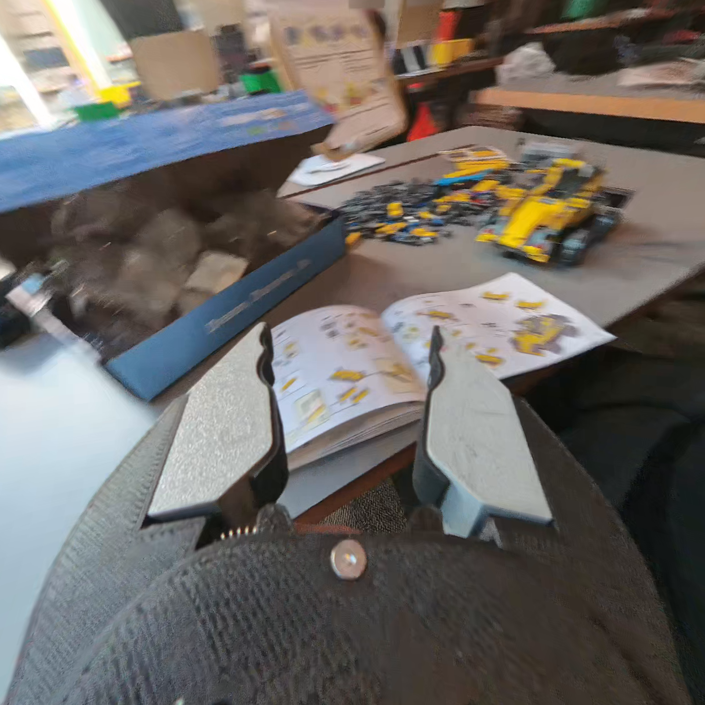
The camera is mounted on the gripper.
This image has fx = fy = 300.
Guess how far the spot at 700,320 is from the lens.
1150 mm.
Which one is farther, camera-wise: the spot at 574,132 or the spot at 653,280?
The spot at 574,132.
Which is closer to where the photo was taken from, the spot at 454,48 or the spot at 68,68?
The spot at 454,48.
